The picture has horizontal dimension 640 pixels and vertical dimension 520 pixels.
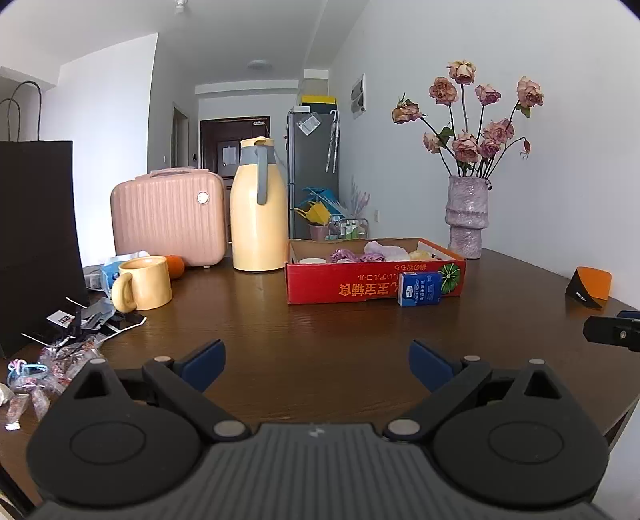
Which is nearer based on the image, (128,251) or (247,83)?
(128,251)

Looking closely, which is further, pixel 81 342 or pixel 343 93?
pixel 343 93

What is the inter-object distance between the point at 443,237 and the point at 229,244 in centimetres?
96.8

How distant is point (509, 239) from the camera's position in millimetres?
839

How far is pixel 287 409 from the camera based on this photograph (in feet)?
0.812

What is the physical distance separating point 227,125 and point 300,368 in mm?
4902

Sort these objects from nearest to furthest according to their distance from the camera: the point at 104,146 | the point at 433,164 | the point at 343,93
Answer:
the point at 433,164
the point at 104,146
the point at 343,93

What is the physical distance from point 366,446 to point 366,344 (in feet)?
1.048

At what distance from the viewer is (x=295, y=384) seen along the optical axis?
284 millimetres

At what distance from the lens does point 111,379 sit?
0.068 metres

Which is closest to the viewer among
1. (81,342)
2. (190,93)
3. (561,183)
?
(81,342)

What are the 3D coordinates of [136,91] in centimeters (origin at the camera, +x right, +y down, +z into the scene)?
(-175.9, -170.0, 212.0)

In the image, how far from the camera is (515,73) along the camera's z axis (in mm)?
648

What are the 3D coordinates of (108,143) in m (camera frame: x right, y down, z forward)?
(-2.047, -1.211, 2.198)

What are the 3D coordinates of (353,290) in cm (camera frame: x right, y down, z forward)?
(5.8, 3.8, 48.5)

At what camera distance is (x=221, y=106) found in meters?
4.180

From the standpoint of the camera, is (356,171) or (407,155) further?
(356,171)

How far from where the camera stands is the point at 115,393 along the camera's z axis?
62mm

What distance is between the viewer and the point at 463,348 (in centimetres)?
33.6

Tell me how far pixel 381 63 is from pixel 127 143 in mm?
2343

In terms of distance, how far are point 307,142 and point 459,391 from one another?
10.753 ft

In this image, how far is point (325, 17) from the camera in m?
2.022
